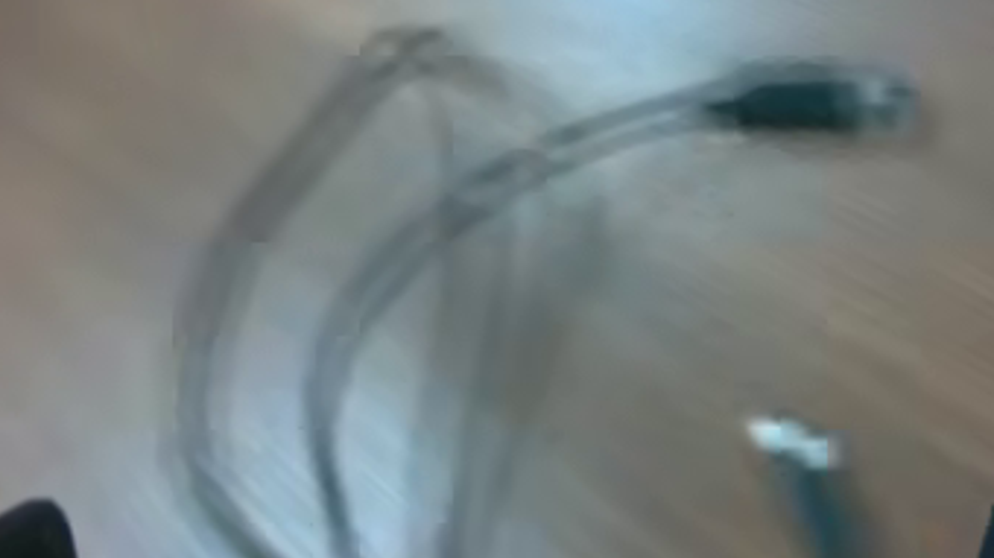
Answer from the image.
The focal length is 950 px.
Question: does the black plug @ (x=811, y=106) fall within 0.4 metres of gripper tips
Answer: Yes

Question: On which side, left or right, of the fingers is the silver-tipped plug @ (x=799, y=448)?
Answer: Right

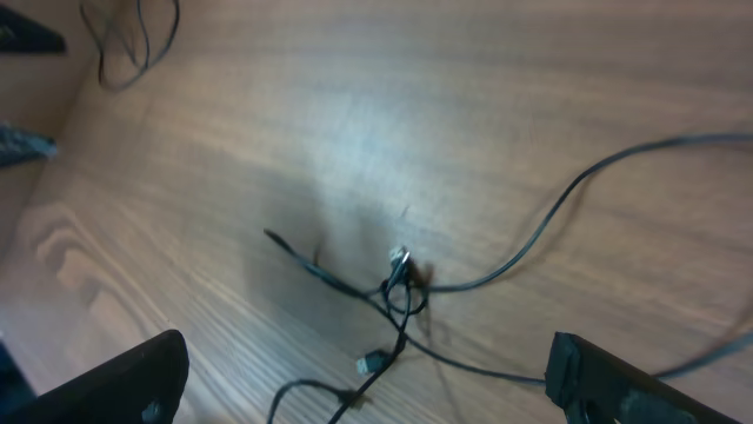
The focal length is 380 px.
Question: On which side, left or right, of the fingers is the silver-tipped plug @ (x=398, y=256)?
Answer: Right

